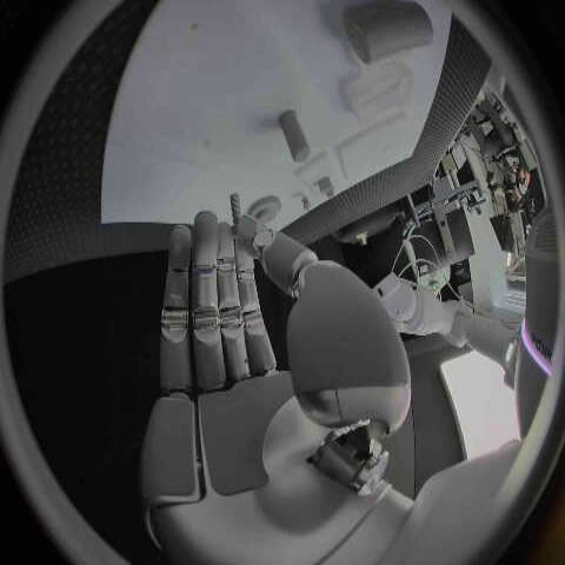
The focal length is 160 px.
1. Please report the distance between the lens and the spot at pixel (290,180). (in cm)
Around 22.5 cm
2. Where along the depth axis is the spot at pixel (337,133), counting from the camera, in cm?
Around 15.5 cm
3. Depth of the spot at pixel (361,158) from the viewer, in cm?
Around 21.8 cm
4. Where along the depth axis is the spot at pixel (377,215), counting from the camera, in cm?
Around 116.9 cm
5. Not the pixel distance, the real one: how far is the spot at pixel (361,158) from the spot at pixel (379,200), in cm?
Around 37.9 cm
6. Which lies at the greater depth: the spot at pixel (278,170) or the spot at pixel (379,200)?
The spot at pixel (379,200)
